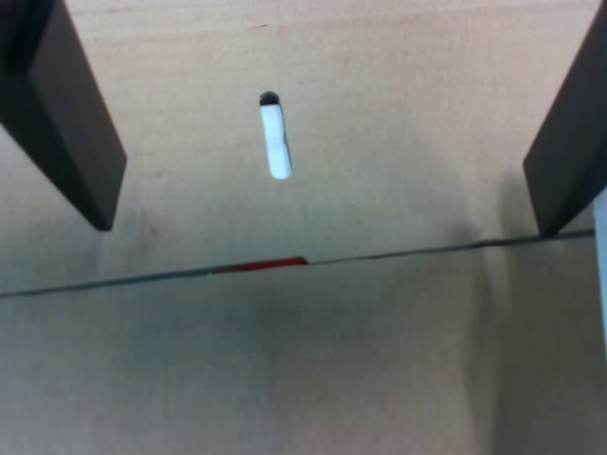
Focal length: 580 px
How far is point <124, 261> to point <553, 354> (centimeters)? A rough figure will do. Around 9 cm
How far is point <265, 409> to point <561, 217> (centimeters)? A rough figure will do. Around 7 cm
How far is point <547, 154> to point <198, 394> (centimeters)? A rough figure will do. Around 8 cm
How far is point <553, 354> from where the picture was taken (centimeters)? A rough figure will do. Around 12 cm
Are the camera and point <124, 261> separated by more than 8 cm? Yes
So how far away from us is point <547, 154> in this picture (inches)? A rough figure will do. Around 4 in
